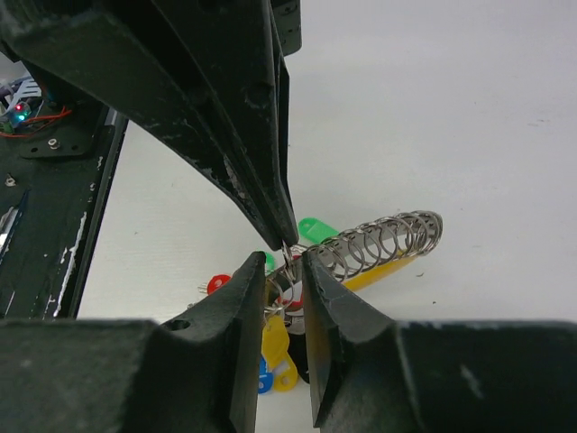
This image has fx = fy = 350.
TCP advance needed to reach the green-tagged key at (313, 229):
10.0 cm
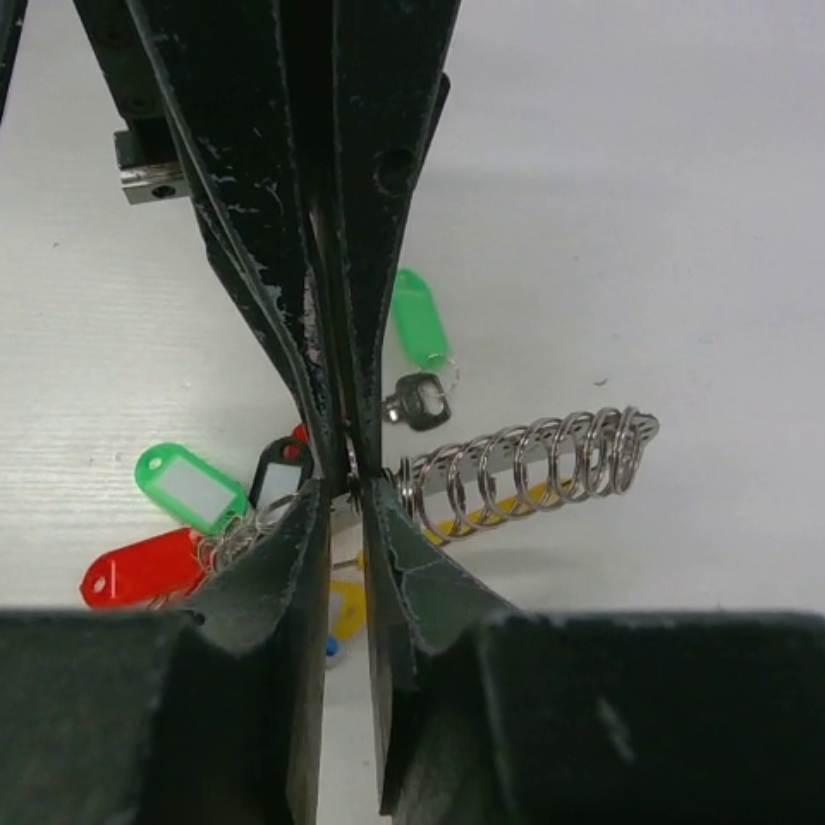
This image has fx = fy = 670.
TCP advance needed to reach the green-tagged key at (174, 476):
5.9 cm
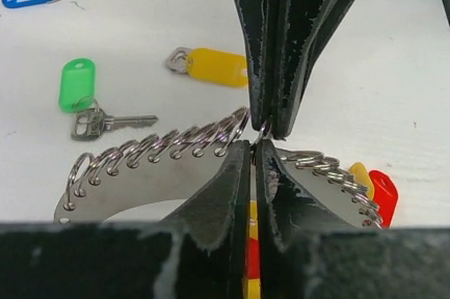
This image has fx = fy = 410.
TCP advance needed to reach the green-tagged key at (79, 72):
10.9 cm
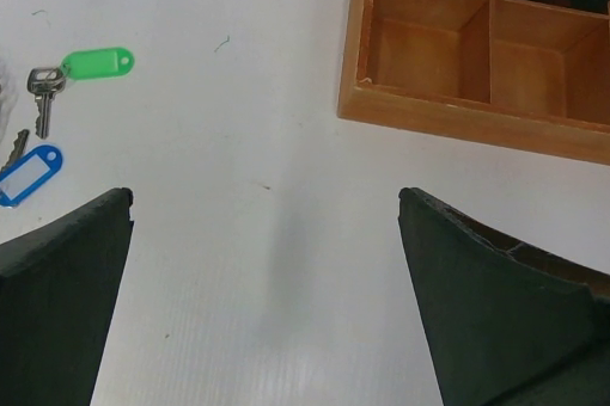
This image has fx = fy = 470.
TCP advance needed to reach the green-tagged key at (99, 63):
16.5 cm
